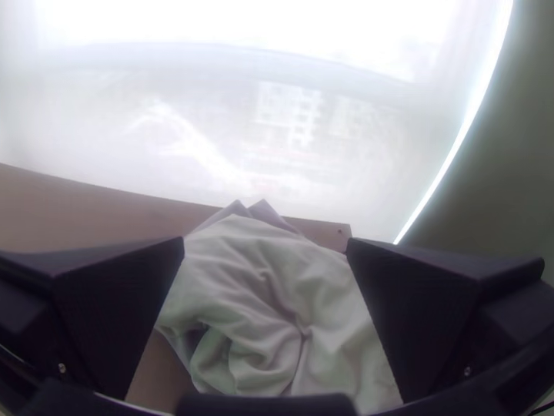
Which would the camera see as farther away: the point at (357, 340) or the point at (208, 195)?
point at (208, 195)

Does the point at (71, 72) appear closer to the camera than the point at (362, 390) in this picture?
No.

Is the point at (148, 116) out past 0.3 m from the camera?
Yes.

